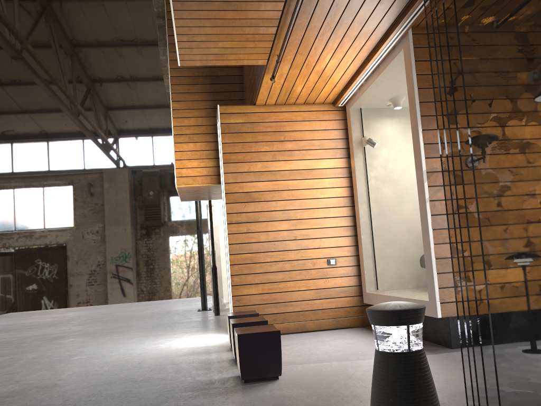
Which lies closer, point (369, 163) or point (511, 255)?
point (511, 255)

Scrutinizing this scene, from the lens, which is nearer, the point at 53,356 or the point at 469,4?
the point at 469,4

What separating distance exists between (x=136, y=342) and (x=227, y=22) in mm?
4296

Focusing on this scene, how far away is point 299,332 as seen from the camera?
245 inches

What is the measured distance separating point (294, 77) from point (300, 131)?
998 millimetres

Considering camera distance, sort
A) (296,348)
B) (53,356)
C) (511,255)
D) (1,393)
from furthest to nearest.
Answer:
(53,356)
(296,348)
(1,393)
(511,255)

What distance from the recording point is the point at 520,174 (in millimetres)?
1771

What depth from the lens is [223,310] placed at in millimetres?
10016

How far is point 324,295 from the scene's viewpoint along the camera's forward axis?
20.3 ft

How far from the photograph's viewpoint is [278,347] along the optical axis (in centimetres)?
369

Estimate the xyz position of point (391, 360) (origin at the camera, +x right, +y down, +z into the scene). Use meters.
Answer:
(0.53, 0.59, 2.05)

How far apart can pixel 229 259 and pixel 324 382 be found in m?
2.79

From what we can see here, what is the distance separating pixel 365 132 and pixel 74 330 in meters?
6.19

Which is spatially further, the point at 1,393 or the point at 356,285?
the point at 356,285

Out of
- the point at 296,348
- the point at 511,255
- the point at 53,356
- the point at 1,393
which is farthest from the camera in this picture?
the point at 53,356

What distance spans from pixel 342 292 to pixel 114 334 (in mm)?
3782

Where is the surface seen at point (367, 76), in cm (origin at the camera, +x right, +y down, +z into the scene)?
(113, -174, 544)

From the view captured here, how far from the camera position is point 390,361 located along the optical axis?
80.8 inches

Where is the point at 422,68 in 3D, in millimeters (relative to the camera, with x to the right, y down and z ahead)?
(1444, -1496, 4435)

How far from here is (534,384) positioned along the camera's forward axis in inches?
66.9

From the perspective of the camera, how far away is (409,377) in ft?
6.61

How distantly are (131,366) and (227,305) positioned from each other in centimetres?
543

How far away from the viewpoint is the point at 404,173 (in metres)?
6.30
